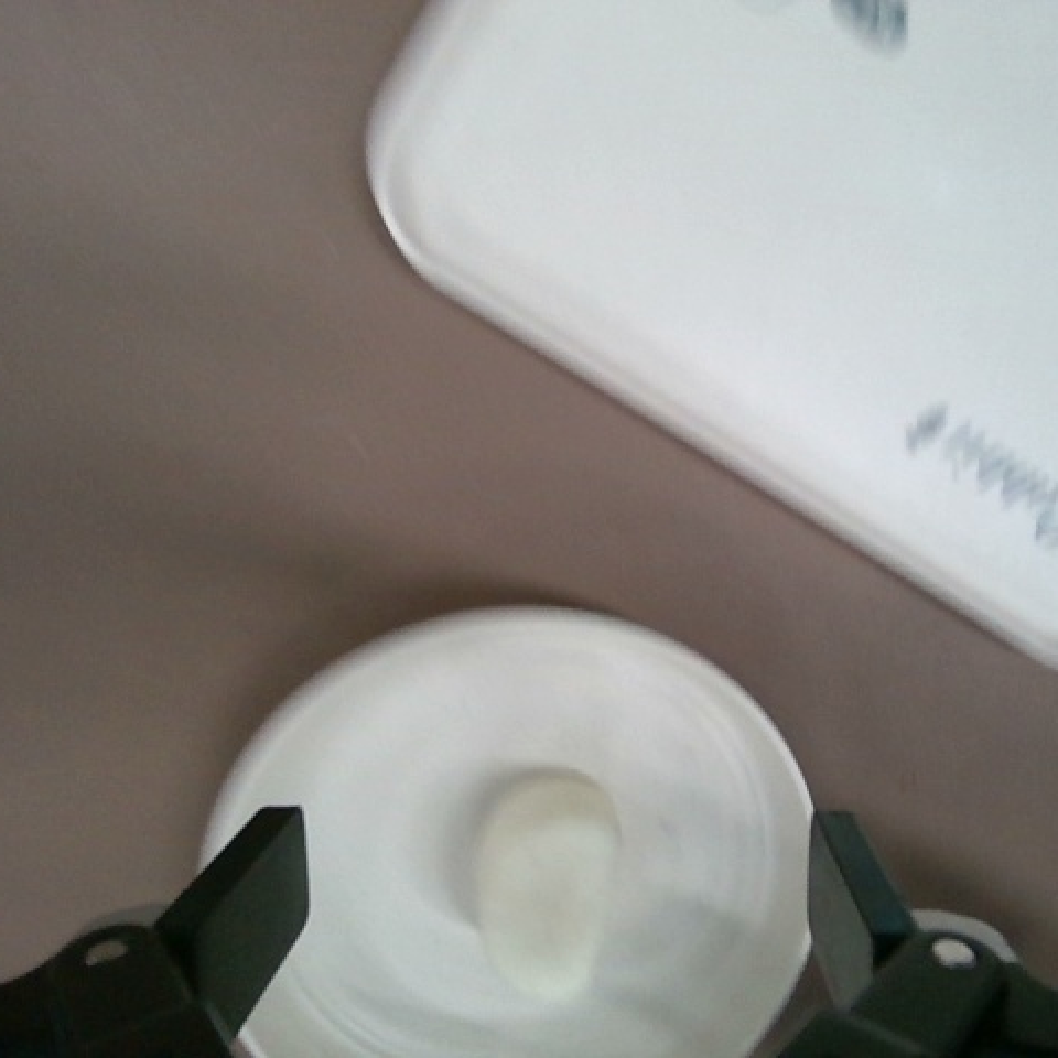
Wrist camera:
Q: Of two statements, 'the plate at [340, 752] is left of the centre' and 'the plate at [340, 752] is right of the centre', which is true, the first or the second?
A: the first
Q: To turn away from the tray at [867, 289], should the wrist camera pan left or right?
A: left
